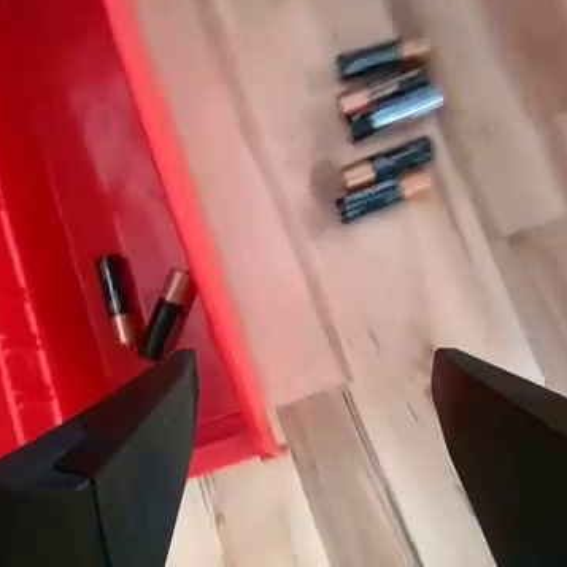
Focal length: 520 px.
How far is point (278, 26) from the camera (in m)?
0.29
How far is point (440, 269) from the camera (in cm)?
26.6
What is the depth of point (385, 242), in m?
0.27
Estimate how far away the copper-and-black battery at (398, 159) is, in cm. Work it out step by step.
Real span: about 4.8 cm
Edges: (343, 180), (432, 147)
Span in the image = sqrt((432 - 343)^2 + (180 - 147)^2) = 95 px
Depth = focal length * real span / span in the image = 520 * 4.8 / 95 = 26.3 cm
